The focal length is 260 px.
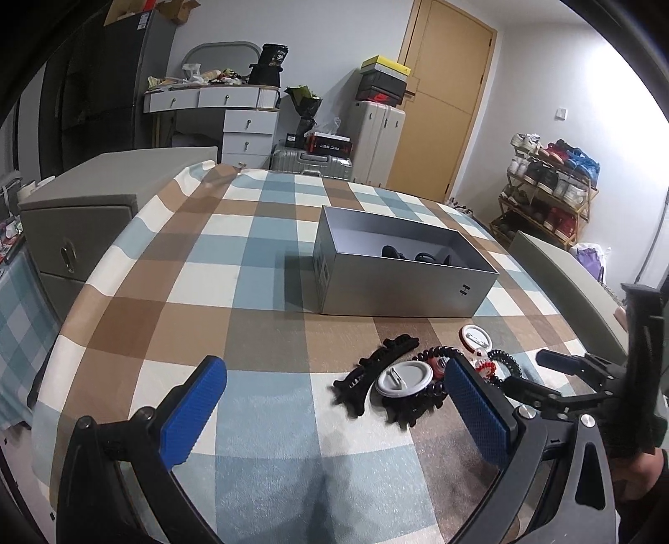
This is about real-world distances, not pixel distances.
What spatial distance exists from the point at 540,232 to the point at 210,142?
2.40 meters

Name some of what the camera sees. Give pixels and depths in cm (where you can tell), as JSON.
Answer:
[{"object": "shoe rack", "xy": [548, 184]}, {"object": "white dresser", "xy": [233, 113], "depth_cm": 124.9}, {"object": "grey cabinet", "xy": [83, 218]}, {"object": "table", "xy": [233, 259], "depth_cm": 26.4}, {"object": "open grey box", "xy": [401, 267], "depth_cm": 20.6}, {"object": "wooden door", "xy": [443, 91], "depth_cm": 167.0}]

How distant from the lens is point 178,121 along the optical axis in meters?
1.45

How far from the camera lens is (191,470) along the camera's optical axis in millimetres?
101

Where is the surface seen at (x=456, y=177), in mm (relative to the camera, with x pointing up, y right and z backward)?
(1099, 1228, -2235)

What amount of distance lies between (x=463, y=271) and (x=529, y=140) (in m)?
1.74

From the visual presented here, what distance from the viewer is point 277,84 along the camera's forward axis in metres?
1.28

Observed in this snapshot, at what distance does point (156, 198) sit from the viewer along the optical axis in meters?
0.29

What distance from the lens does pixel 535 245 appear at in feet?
1.55

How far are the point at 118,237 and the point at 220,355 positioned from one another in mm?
205

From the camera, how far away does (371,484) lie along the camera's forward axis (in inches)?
4.71

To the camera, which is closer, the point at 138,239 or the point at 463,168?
the point at 138,239

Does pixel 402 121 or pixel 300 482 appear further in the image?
pixel 402 121

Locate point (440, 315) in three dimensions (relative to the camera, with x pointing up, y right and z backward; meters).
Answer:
(-0.031, 0.112, -0.256)

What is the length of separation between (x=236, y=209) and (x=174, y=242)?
12.4 cm

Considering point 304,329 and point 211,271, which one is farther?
point 211,271

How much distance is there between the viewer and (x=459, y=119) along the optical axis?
6.076 feet

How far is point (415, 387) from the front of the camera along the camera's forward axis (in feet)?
0.50
